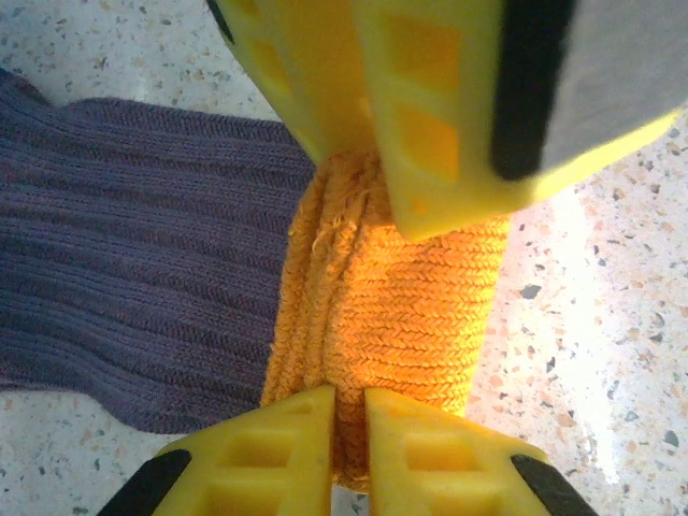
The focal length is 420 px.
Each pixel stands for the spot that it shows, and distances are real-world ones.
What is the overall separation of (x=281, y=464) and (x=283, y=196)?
6.2 cm

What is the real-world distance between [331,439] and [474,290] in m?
0.040

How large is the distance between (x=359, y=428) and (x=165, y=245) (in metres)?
0.065

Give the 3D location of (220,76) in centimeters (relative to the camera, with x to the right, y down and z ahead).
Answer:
(-3.5, -5.1, 11.8)

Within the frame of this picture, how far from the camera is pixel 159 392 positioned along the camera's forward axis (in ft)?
0.334

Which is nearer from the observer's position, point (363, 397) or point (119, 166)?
point (363, 397)

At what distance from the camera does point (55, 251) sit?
0.110 meters

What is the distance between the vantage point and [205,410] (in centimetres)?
10.2

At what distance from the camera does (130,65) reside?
121mm

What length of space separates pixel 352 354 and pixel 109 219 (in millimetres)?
75

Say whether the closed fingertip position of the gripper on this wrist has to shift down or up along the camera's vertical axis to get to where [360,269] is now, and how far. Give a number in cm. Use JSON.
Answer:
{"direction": "up", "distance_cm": 3.2}

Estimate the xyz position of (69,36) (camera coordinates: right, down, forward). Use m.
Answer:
(-0.082, -0.066, 0.123)

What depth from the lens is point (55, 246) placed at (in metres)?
0.110

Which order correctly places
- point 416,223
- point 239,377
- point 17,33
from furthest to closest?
point 17,33
point 239,377
point 416,223

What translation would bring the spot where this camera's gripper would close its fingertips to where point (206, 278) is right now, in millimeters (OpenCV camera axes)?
(-35, -29, 11)

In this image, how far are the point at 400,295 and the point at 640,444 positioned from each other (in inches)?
2.91

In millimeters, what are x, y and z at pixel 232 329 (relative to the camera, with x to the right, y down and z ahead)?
(-27, 18, 102)

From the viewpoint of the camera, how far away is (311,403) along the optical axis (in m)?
0.080

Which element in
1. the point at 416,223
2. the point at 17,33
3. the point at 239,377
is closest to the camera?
the point at 416,223

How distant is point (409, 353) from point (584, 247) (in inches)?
2.24

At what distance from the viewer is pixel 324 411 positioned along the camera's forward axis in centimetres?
7.7

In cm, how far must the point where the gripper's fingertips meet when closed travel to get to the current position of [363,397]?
0.9

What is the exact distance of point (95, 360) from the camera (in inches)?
4.15

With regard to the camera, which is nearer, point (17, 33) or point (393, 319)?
point (393, 319)

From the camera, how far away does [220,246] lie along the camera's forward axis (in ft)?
0.344

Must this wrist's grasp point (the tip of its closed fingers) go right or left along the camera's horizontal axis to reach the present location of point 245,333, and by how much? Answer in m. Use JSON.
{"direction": "left", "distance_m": 0.025}

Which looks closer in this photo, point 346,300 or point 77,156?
point 346,300
